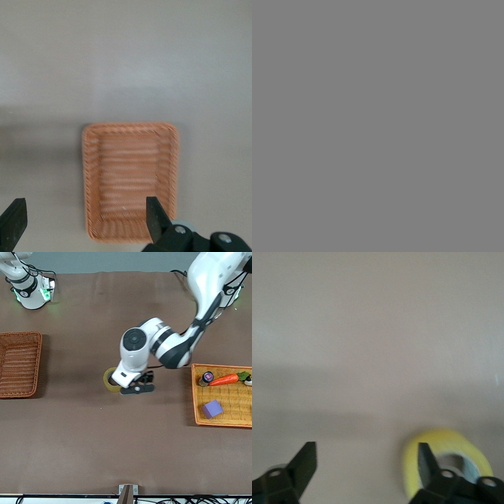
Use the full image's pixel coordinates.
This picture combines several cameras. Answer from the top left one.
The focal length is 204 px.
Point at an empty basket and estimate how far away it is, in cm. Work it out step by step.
Location: (130, 178)
Endpoints: (84, 182), (176, 182)
Span in the image = 176 - 84 = 92 px
Physical span ~ 24.5 cm
Distance = focal length * physical span / span in the image = 204 * 24.5 / 92 = 54.3 cm
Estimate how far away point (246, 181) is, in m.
0.584
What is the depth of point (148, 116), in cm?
57.2
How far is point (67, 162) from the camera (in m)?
0.605
